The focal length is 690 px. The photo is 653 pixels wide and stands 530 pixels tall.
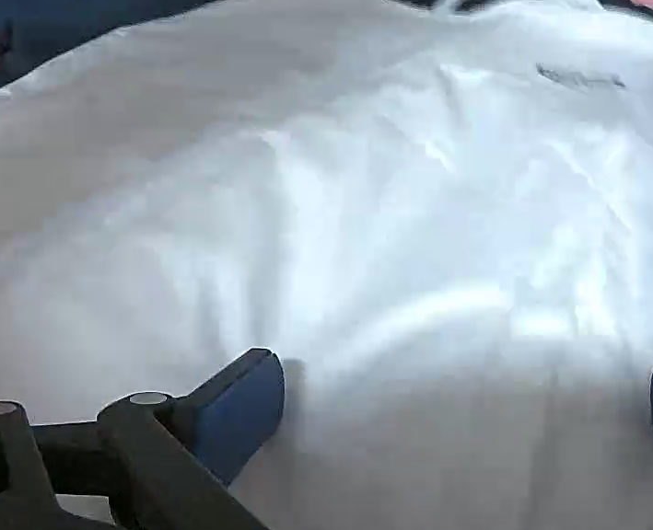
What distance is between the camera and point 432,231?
0.212 meters

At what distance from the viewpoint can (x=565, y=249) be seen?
19.6 centimetres

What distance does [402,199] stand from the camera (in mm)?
228

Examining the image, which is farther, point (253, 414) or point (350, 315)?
point (350, 315)

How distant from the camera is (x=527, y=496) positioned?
0.132m

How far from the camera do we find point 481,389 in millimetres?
156

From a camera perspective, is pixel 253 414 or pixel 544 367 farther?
pixel 544 367

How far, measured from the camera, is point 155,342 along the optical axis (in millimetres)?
171

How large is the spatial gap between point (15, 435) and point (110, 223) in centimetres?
13.7

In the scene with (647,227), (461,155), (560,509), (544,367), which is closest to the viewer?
(560,509)

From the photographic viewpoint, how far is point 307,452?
0.486 feet

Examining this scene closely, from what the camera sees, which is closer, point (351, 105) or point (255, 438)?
point (255, 438)

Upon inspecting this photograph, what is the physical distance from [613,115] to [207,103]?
0.177m

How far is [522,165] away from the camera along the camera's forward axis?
0.242 metres

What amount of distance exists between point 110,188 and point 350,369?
0.400 ft

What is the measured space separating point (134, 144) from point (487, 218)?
14.5 cm

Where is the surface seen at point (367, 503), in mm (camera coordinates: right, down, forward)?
(7, 49, 137)

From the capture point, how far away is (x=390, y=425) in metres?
0.151

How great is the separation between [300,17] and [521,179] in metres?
0.251

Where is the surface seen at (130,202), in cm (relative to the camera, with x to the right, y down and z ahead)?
(-6.7, -2.0, 22.7)

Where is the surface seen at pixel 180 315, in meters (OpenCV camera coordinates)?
(-0.038, 0.013, 0.179)

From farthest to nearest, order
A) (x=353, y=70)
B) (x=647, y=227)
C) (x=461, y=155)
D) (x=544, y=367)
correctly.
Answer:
(x=353, y=70), (x=461, y=155), (x=647, y=227), (x=544, y=367)

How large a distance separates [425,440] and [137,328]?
7.8cm
